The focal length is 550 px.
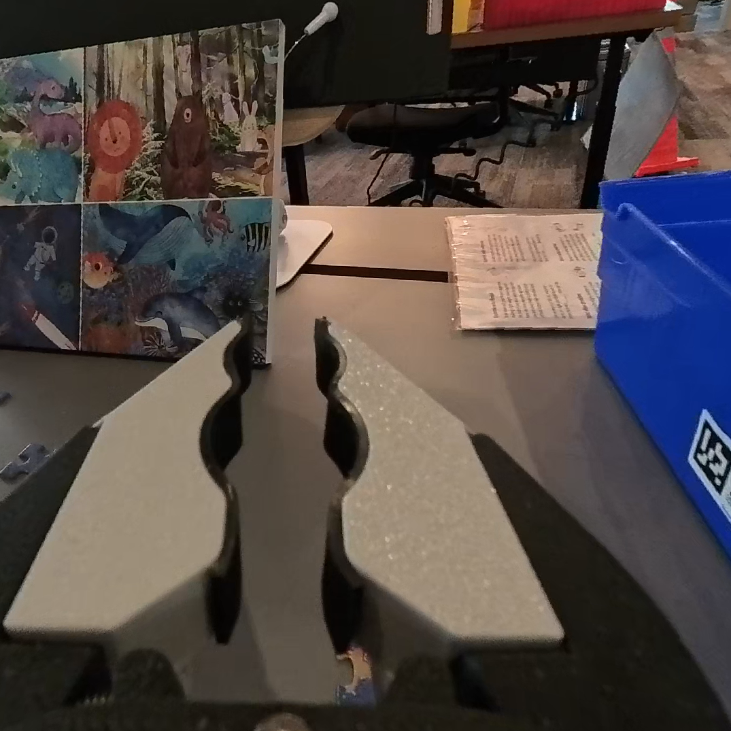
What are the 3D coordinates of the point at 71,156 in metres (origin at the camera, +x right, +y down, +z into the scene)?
(-0.217, -0.154, 0.377)

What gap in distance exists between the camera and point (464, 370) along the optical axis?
356mm

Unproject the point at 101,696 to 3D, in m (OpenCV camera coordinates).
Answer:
(-0.030, 0.038, 0.058)

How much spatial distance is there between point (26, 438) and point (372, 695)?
0.828 ft

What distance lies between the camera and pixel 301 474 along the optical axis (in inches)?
11.13

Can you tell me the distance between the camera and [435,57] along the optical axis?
0.358 meters

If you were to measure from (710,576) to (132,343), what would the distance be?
1.144 ft

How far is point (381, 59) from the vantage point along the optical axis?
0.362 metres

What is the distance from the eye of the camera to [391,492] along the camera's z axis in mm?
83

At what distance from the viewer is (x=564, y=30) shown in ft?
4.754

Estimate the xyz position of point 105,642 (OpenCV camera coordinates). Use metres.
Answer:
(-0.030, 0.032, 0.059)

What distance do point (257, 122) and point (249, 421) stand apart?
7.59 inches

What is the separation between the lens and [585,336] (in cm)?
38.3

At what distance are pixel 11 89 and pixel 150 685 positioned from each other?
0.477m

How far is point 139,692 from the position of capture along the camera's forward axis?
5.4 centimetres

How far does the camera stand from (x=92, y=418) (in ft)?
1.073
